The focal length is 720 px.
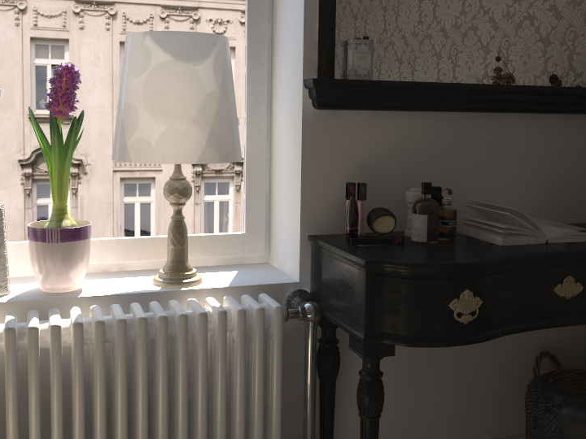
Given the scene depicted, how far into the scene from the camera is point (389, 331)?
1.66 meters

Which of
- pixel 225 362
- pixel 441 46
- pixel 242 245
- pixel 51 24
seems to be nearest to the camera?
pixel 225 362

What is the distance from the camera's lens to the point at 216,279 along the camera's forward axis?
1.98 m

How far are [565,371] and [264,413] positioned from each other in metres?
1.00

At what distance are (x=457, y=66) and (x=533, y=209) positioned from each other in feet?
1.68

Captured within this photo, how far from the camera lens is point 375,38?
1.94 m

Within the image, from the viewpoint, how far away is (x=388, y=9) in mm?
1937

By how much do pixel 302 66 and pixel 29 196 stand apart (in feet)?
2.67

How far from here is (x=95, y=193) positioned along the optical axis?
6.54ft

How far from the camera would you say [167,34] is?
171 centimetres

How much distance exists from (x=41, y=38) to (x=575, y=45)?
5.10 ft

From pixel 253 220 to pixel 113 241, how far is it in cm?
41

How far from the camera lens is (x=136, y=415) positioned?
1.73 metres

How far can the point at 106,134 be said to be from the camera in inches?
77.9

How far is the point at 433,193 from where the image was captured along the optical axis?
1.99m

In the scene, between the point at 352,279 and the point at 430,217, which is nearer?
the point at 352,279

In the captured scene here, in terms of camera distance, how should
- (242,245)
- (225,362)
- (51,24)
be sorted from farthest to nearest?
1. (242,245)
2. (51,24)
3. (225,362)

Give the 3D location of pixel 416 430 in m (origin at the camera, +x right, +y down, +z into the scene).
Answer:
(0.36, 0.62, 2.16)

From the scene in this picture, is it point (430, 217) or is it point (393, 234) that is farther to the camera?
point (393, 234)

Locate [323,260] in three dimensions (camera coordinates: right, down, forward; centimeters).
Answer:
(8, 11, 187)

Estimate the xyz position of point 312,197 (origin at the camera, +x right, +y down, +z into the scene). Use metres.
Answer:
(0.05, -0.06, 1.94)

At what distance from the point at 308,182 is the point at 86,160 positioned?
62 cm

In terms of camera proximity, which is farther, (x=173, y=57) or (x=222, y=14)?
(x=222, y=14)
